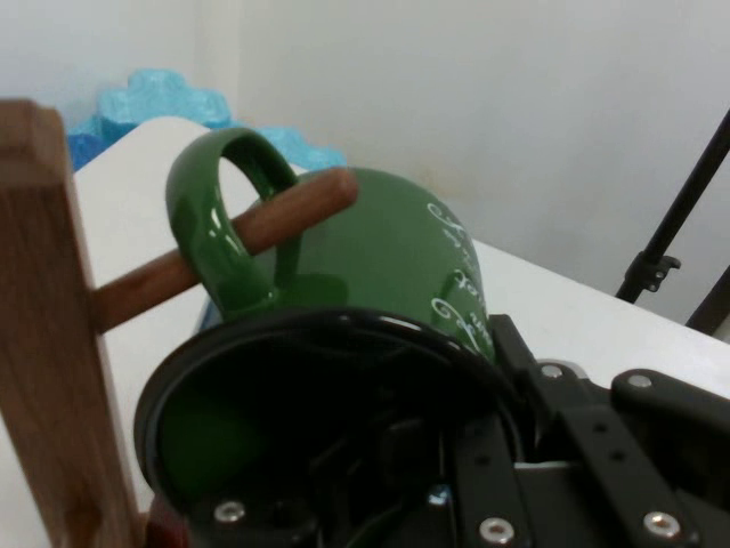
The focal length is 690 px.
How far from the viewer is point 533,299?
22.10 inches

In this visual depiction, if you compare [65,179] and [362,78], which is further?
[362,78]

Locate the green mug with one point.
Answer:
(376, 284)

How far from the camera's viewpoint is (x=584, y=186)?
991 millimetres

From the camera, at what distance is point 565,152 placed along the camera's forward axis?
966mm

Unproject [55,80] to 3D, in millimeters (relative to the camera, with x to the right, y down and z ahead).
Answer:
(-312, -194, 701)

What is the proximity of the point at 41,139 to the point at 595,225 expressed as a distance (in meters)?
0.991

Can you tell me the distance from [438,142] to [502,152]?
96 mm

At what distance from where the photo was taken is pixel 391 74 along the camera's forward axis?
3.215 ft

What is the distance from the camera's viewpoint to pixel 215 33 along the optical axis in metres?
0.948

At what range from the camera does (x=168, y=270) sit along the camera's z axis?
0.143m

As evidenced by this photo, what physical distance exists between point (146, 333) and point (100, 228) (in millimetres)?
110

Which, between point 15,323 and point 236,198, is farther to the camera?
point 236,198

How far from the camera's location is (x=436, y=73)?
956 mm

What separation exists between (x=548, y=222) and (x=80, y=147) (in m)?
0.685

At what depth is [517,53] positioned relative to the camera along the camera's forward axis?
898 mm

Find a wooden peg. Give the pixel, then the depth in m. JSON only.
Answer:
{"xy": [268, 230], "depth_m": 0.146}

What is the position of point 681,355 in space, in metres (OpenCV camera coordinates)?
(0.247, 0.065, 0.544)

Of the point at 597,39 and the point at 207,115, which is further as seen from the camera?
the point at 597,39
